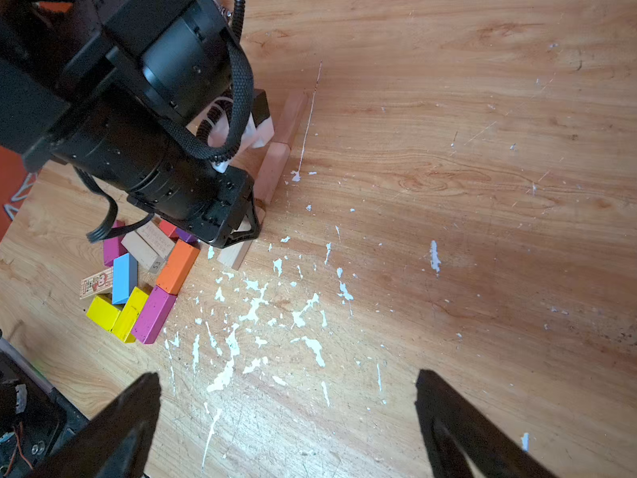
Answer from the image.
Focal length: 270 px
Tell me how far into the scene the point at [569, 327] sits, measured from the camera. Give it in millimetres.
235 millimetres
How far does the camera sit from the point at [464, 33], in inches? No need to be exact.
13 inches
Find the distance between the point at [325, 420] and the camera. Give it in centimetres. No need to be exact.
25 centimetres
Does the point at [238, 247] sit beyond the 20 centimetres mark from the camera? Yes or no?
Yes
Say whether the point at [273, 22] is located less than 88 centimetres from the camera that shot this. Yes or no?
Yes
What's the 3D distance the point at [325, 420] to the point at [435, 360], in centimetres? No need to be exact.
11 centimetres
